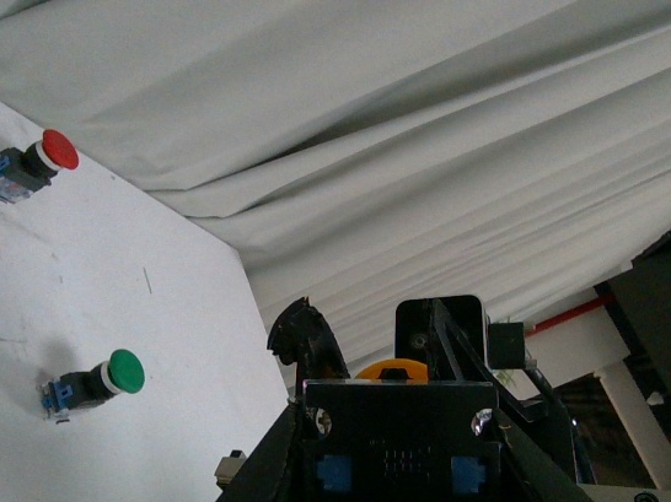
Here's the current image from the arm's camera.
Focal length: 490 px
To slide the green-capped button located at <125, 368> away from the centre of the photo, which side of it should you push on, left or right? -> Right
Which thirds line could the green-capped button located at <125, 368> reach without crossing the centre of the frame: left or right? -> Left
